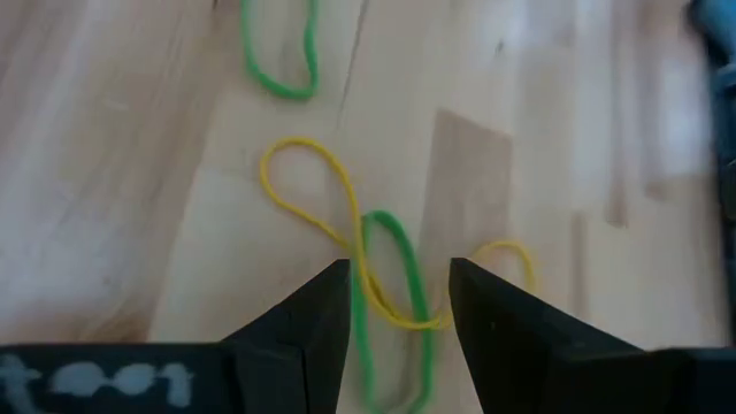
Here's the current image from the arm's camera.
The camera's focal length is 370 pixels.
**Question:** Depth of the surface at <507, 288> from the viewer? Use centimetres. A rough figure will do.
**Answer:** 8 cm

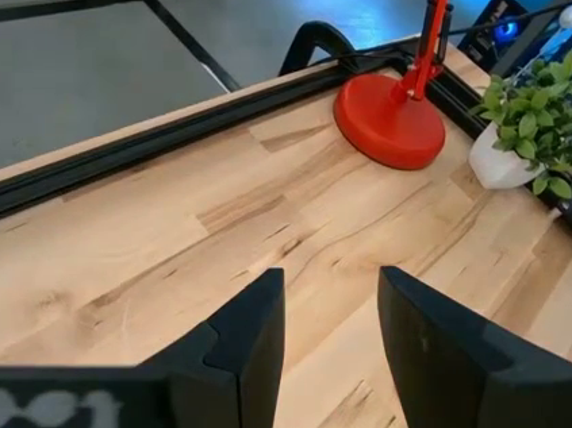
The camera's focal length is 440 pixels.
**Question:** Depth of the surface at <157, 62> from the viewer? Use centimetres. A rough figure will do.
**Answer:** 180 cm

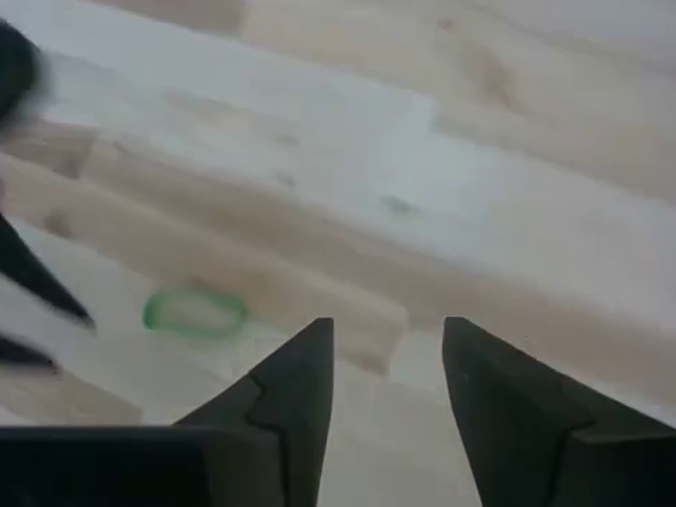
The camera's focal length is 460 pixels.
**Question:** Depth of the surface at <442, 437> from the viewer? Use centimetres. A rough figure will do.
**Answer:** 27 cm

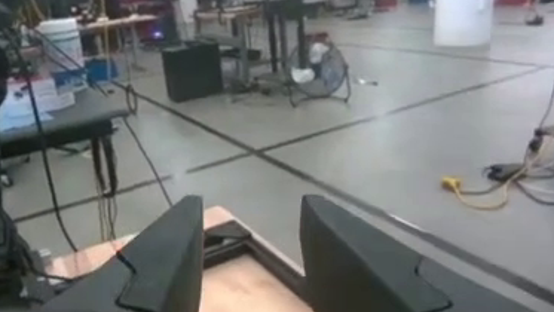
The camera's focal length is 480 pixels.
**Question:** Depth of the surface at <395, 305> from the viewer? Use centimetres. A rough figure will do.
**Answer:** 7 cm

